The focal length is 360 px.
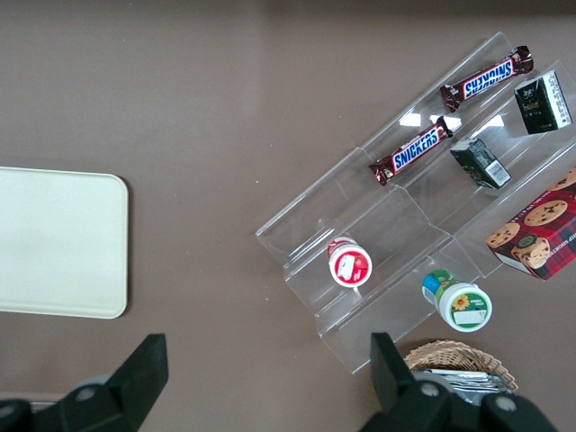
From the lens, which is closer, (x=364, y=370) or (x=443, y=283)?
(x=443, y=283)

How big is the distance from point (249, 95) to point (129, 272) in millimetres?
373

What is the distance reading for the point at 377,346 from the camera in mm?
126

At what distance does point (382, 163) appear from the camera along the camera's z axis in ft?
1.736

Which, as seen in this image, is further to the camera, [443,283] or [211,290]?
[211,290]

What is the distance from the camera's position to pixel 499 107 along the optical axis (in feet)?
1.847

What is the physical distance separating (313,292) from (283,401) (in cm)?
22.4

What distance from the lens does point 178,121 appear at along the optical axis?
59.8cm

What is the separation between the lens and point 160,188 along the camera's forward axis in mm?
613

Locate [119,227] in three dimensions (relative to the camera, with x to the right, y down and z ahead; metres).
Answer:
(-0.302, 0.024, 0.622)

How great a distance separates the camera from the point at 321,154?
1.957ft

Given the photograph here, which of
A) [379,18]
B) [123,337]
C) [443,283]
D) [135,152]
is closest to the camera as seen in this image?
[443,283]

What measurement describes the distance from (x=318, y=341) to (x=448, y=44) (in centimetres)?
54.0

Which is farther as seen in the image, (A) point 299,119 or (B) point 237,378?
(B) point 237,378

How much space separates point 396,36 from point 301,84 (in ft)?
0.544

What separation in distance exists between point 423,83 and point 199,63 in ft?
1.196

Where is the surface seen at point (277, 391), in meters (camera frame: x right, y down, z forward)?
(-0.029, 0.324, 0.652)

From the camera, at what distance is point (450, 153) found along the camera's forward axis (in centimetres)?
57.0

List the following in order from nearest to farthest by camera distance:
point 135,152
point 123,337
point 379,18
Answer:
point 379,18 < point 135,152 < point 123,337

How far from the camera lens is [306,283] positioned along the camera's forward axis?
599 mm

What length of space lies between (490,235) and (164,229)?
516mm

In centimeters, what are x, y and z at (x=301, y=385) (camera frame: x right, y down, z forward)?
(1.5, 31.2, 64.8)

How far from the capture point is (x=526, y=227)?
44.1 centimetres
